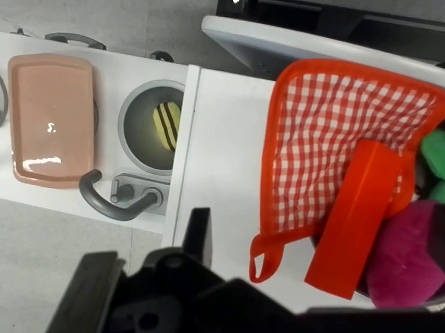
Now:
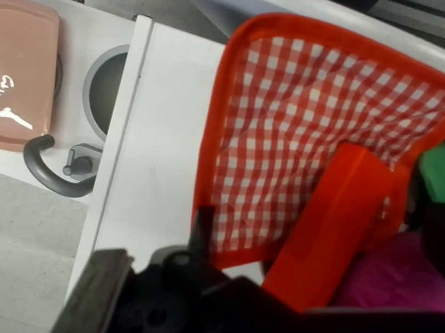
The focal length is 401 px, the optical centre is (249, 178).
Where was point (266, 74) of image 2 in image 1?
[301, 100]
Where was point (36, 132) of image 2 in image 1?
[83, 168]
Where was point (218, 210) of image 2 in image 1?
[277, 201]
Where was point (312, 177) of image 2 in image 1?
[341, 168]
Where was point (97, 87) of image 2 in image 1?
[129, 121]
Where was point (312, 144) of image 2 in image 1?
[338, 144]
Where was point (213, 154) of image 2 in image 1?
[271, 160]
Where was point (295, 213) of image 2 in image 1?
[332, 197]
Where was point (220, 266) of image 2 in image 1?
[283, 243]
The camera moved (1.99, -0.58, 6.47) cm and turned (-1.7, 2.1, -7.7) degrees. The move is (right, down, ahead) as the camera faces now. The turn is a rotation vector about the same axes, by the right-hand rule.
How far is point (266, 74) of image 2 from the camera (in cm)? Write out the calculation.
Match in image 1: (301, 100)
Lens distortion: small
Without the rotation = (301, 100) rotated by (1.7, -2.1, 7.7) degrees = (297, 95)
Shift in x = 297 - 266 = 31 px
Pixels from centre = 297 - 249 = 48 px
Depth = (focal length × move right - pixels from centre × move ahead) / shift = (401 × 1.99 - 48 × 6.47) / 31 = (797.99 - 310.56) / 31 = 487.43 / 31 = 15.7 cm
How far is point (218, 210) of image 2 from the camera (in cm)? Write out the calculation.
Match in image 1: (277, 201)
Lens distortion: small
Without the rotation = (277, 201) rotated by (1.7, -2.1, 7.7) degrees = (260, 192)
Shift in x = 260 - 218 = 42 px
Pixels from centre = 260 - 249 = 11 px
Depth = (focal length × move right - pixels from centre × move ahead) / shift = (401 × 1.99 - 11 × 6.47) / 42 = (797.99 - 71.17) / 42 = 726.82 / 42 = 17.3 cm
